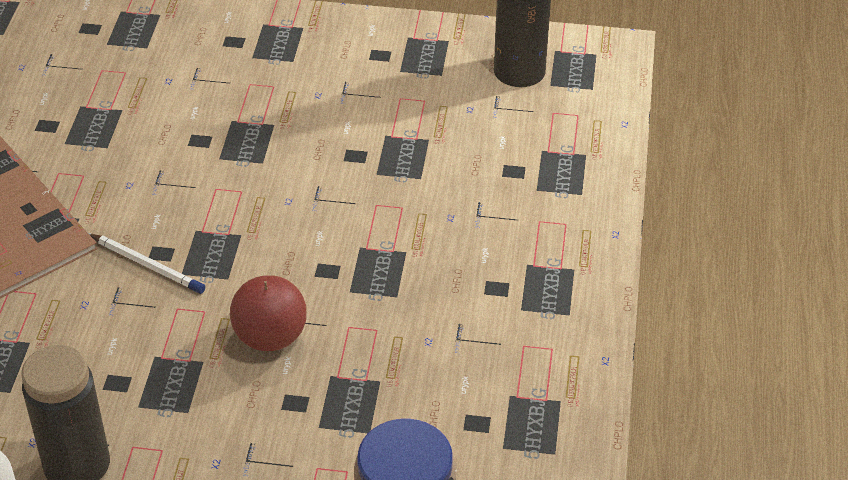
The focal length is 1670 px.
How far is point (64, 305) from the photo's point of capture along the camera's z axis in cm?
167.5

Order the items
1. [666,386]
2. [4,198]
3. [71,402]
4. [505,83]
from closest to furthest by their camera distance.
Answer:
[71,402], [4,198], [505,83], [666,386]

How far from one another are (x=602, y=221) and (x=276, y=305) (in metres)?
0.379

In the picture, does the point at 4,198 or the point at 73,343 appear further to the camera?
the point at 4,198

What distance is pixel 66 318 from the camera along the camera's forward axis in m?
1.663

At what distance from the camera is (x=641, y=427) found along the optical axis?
2.539 metres

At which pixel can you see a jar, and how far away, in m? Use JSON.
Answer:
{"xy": [65, 414], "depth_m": 1.436}

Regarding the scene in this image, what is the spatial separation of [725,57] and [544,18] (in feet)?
4.504

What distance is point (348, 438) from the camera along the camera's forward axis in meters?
1.561

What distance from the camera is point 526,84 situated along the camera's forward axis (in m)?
1.909

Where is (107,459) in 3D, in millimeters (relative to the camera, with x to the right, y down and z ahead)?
(-288, 200, 1523)

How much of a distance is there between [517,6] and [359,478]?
65.7 cm

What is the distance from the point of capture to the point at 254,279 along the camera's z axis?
161.5 centimetres

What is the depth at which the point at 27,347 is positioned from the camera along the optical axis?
1636 millimetres

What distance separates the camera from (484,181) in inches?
70.97

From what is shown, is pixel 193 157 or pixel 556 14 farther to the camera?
pixel 556 14

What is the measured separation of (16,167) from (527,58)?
0.574 m

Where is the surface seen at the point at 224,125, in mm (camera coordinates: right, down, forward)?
(-222, -127, 1863)
